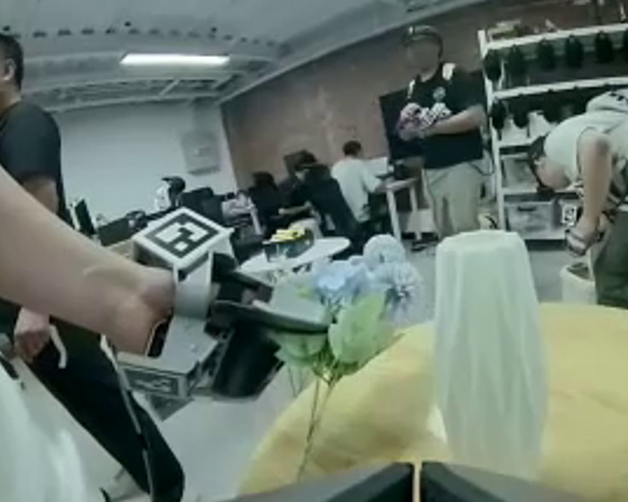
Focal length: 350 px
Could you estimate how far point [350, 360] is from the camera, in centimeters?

31 cm

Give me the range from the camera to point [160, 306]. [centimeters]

29 cm

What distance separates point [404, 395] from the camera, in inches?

15 in

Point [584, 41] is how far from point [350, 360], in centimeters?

317 cm

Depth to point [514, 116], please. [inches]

102 in

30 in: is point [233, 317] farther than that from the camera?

No

